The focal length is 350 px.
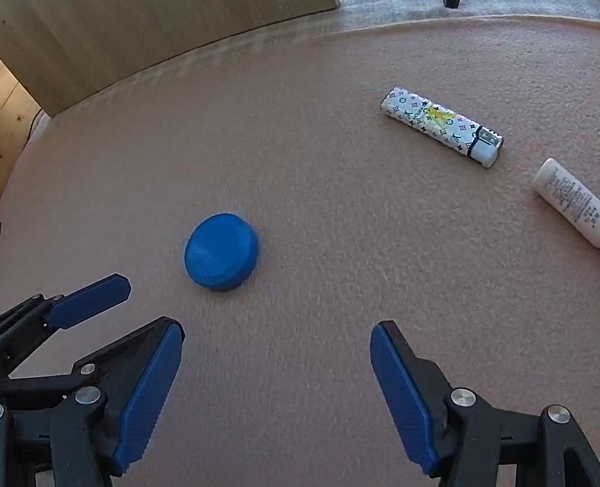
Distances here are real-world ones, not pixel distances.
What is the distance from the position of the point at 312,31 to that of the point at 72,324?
1.050 feet

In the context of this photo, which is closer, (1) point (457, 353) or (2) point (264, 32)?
(1) point (457, 353)

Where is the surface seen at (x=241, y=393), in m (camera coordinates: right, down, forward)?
(-0.033, 0.088, 0.189)

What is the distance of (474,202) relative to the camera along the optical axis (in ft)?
0.587

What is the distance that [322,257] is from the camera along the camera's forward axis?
0.203m

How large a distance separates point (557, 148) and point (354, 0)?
0.247 m

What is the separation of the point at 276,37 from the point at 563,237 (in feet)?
1.009

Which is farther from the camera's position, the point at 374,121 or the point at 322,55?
the point at 322,55

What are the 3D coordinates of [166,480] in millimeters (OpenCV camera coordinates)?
(-85, 159, 182)

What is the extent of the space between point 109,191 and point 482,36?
37.2 cm

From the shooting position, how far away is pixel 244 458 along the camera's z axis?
173mm

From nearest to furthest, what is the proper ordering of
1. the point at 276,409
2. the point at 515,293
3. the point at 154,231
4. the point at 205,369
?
the point at 515,293 < the point at 276,409 < the point at 205,369 < the point at 154,231

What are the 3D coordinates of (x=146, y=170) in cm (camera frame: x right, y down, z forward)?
(-14.4, -6.9, 30.4)

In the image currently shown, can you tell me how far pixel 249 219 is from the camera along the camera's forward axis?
233 millimetres

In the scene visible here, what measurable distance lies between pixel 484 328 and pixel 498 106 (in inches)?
5.58

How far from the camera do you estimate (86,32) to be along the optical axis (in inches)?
13.64

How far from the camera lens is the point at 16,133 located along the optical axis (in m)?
0.509

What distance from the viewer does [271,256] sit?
0.710 feet

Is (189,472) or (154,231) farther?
(154,231)

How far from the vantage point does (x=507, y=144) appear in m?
0.182

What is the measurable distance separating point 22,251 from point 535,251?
0.539 metres

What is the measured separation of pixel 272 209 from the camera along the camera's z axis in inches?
9.03

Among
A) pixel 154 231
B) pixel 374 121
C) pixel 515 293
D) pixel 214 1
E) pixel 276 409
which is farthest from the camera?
pixel 214 1
